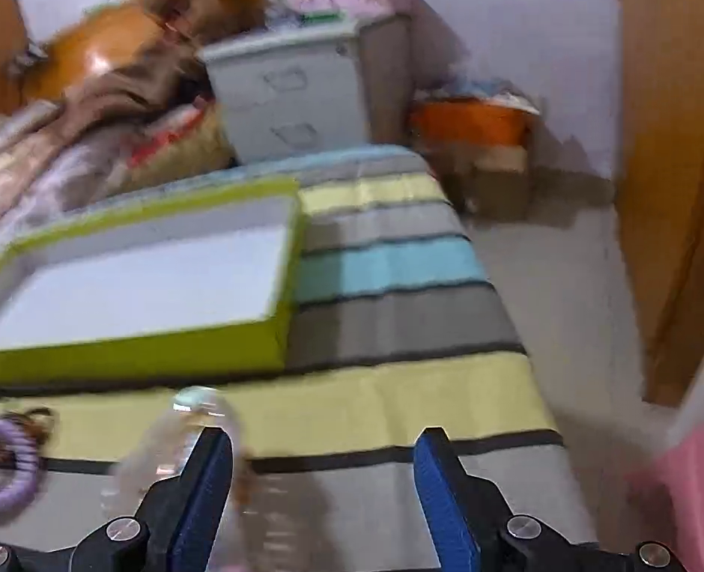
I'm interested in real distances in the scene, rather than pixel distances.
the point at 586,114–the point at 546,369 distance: 824 mm
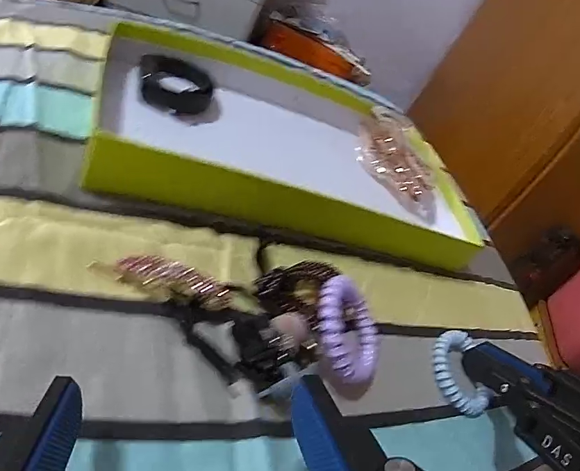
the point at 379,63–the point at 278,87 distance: 1259 mm
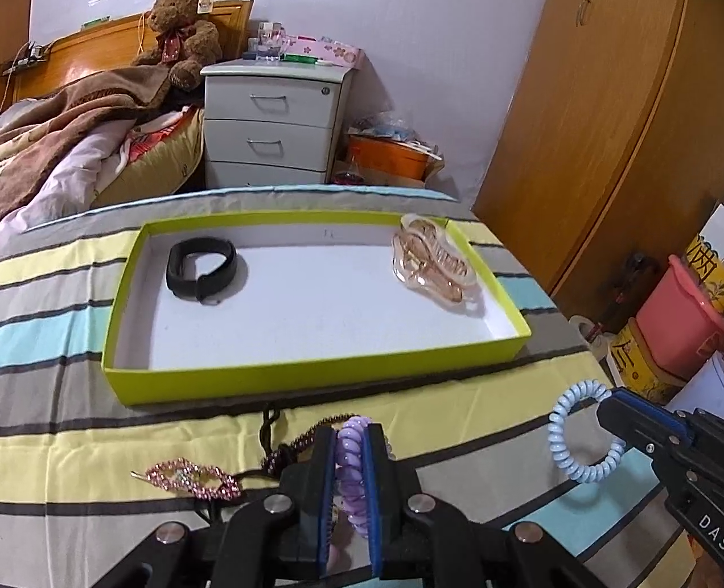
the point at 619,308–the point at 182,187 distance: 1315 mm
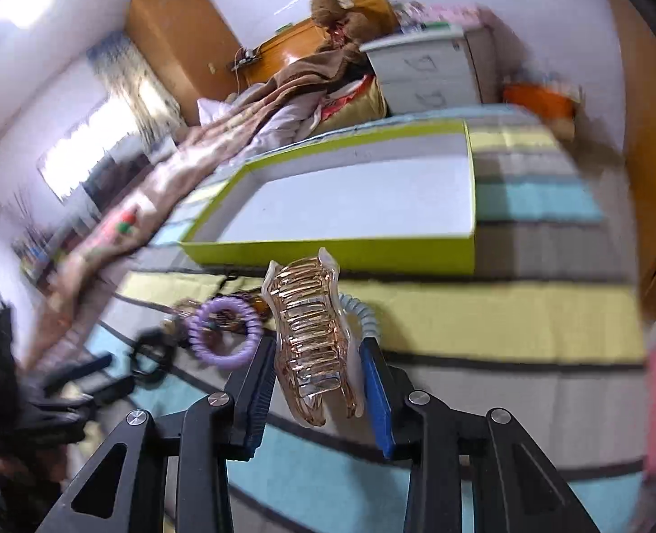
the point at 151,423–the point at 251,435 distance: 32 mm
